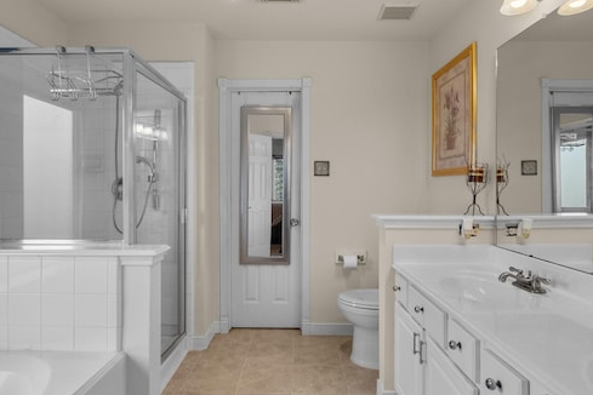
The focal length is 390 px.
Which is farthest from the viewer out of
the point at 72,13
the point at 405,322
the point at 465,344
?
the point at 72,13

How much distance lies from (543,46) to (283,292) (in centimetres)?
262

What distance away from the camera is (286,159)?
349 centimetres

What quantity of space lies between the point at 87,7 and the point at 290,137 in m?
1.81

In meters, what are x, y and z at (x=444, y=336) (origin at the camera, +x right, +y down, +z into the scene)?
(0.57, 0.54, 1.52)

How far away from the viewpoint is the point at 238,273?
3510 mm

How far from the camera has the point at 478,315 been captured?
4.27ft

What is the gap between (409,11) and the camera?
2.84 meters

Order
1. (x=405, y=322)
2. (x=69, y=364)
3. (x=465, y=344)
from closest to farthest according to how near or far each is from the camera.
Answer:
(x=465, y=344) → (x=69, y=364) → (x=405, y=322)

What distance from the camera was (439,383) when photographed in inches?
61.3

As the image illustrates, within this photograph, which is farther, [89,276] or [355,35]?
[355,35]

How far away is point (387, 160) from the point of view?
3.41 meters

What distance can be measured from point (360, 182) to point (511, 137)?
1485mm

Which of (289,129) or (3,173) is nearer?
(3,173)

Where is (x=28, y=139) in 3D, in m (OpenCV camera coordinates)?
(-1.45, -0.31, 2.08)

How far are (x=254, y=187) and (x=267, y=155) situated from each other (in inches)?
12.1

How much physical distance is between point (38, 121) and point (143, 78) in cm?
61

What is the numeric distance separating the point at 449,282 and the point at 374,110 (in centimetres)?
193

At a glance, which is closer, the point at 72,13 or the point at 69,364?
the point at 69,364

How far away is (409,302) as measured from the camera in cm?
195

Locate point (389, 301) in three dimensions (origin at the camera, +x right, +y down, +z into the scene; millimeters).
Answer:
(526, 586, 2204)

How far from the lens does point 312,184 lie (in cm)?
339

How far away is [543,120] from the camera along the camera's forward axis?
5.76 ft
